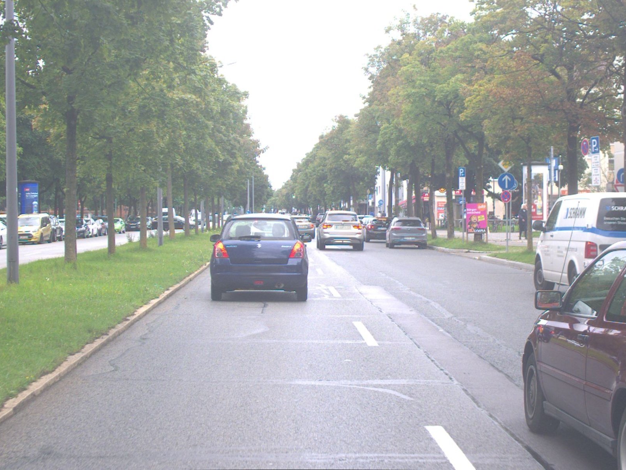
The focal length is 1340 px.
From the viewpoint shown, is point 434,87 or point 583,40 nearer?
point 583,40

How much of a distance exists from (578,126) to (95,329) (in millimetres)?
25845

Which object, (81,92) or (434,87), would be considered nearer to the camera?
(81,92)

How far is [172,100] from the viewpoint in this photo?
29743mm

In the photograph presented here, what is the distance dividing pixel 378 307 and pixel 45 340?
8.95 meters

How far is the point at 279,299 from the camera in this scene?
23784mm

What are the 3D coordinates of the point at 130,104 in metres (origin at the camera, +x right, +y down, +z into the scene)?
(-4.13, -2.93, 30.20)

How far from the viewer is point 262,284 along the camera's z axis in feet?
71.5

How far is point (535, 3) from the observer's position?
36428 millimetres

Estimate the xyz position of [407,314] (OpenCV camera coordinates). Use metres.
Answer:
(1.44, 1.20, 20.42)

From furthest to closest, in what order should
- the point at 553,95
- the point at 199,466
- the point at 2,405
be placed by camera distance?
the point at 553,95, the point at 2,405, the point at 199,466

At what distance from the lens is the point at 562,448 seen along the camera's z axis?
28.2 feet

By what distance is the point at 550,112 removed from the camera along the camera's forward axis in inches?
1473

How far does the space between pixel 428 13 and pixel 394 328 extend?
200 feet

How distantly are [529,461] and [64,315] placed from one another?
949 cm

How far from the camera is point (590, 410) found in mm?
7580

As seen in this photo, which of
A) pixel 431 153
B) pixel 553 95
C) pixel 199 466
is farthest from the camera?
pixel 431 153

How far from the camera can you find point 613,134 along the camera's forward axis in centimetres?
3787

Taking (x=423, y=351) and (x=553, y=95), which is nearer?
(x=423, y=351)

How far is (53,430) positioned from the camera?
30.2ft

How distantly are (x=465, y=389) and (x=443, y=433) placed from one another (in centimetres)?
250

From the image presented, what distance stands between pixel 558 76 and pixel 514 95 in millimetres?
1242

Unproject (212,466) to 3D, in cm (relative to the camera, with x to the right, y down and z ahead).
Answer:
(-61, 139, 810)
